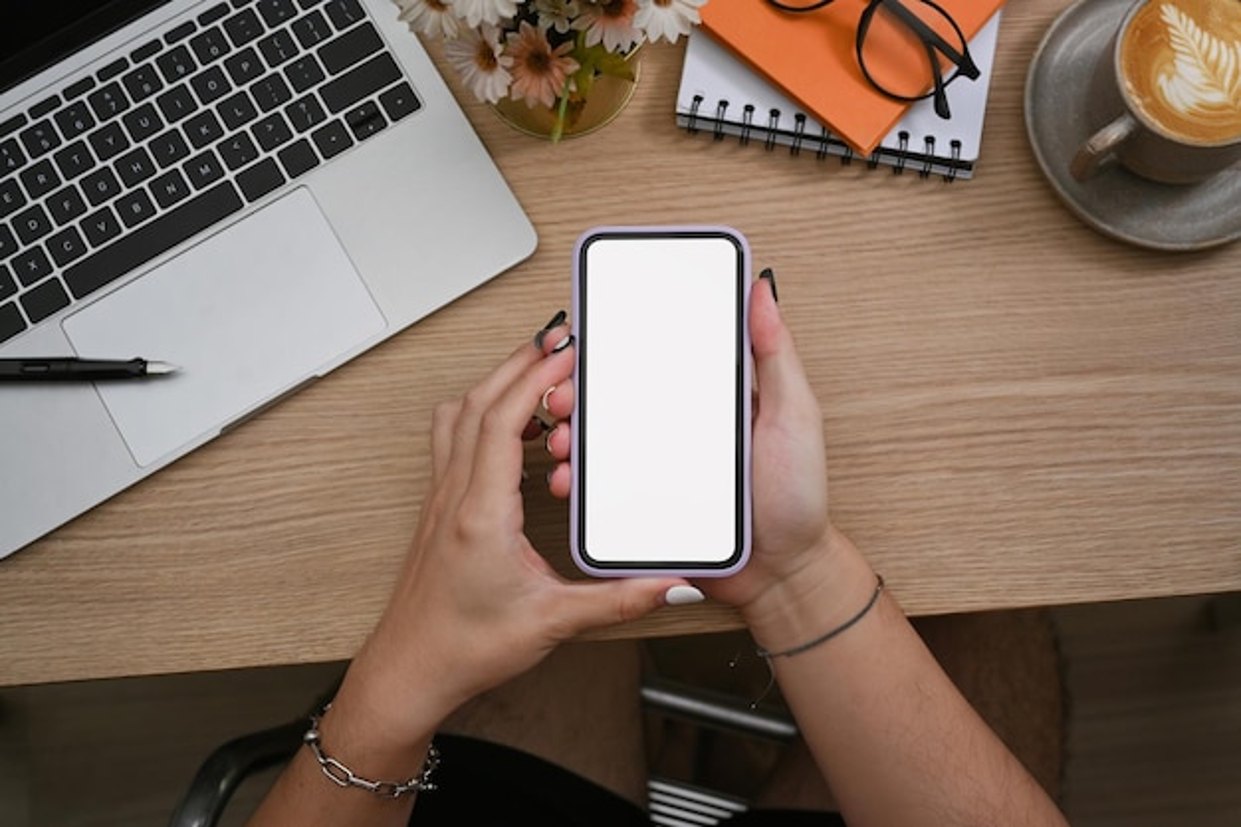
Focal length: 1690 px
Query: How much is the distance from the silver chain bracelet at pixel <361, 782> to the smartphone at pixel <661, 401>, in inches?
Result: 9.2 inches
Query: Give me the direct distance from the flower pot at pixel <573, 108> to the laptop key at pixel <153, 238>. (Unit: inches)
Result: 8.2 inches
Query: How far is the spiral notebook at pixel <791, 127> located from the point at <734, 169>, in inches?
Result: 1.3 inches
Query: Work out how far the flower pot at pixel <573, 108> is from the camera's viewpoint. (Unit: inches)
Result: 31.3 inches
